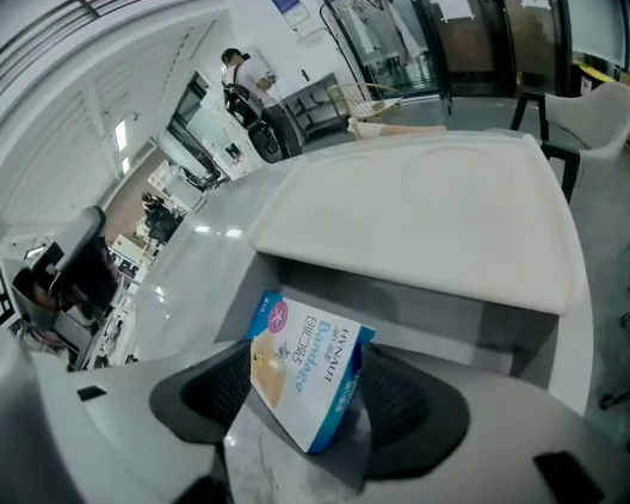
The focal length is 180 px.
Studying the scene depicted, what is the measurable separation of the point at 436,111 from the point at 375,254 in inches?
94.06

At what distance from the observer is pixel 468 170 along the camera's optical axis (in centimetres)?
10.7

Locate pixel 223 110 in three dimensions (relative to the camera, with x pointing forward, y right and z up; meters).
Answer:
(2.221, -1.401, 2.222)

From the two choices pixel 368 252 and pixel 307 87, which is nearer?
pixel 368 252

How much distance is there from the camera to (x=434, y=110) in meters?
1.48

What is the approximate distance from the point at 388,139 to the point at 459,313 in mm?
326

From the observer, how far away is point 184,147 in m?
3.96

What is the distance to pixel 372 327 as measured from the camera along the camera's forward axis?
0.14m

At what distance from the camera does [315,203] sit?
0.17 metres

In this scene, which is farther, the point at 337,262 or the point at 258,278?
the point at 258,278

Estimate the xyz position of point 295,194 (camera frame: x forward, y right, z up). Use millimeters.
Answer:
(192, -21, 63)

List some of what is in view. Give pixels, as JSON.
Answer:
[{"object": "package", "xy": [309, 363]}]

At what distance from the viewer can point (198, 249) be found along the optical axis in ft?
1.48

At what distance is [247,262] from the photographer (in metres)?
0.18

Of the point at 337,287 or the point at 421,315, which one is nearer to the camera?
the point at 421,315

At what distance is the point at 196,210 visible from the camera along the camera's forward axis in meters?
0.72

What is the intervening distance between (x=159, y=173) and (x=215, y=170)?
1994 millimetres

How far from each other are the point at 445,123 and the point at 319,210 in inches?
81.26
